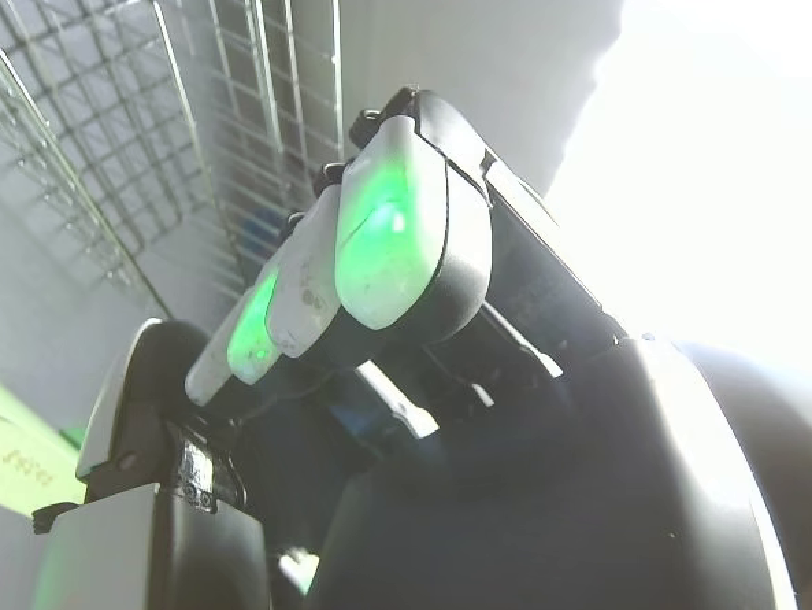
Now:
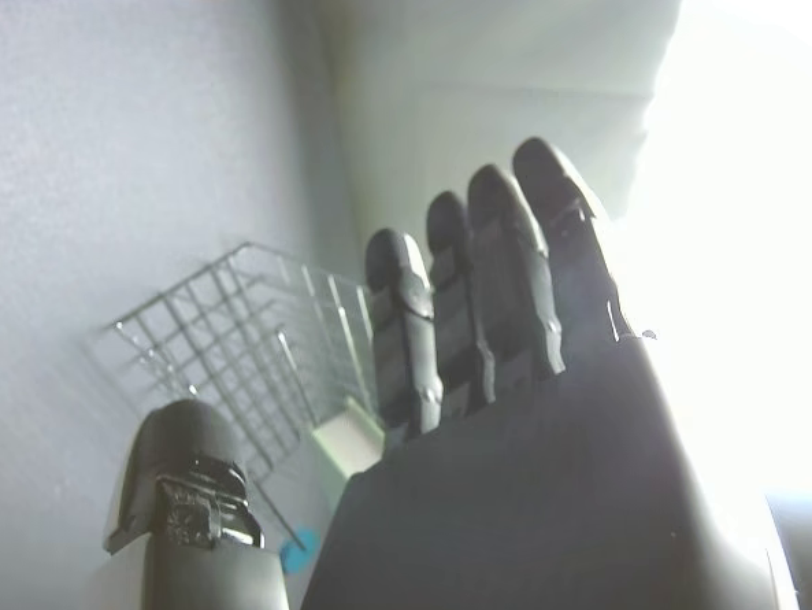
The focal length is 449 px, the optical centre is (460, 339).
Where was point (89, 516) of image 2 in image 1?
out of view
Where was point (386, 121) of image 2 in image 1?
out of view
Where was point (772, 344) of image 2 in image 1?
[733, 190]
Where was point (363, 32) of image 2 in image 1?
out of view
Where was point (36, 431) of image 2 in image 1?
out of view
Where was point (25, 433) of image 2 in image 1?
out of view
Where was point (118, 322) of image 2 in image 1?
out of view
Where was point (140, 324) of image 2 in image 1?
out of view
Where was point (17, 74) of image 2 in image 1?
out of view
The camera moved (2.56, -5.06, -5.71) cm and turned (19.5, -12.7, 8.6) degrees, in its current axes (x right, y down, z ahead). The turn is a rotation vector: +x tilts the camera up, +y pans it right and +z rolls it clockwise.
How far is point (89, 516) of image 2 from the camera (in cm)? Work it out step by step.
In image 1: out of view, so can't triangulate
Depth ≈ 39.0 cm
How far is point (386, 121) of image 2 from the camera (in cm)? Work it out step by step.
In image 1: out of view, so can't triangulate
Depth ≈ 45.2 cm
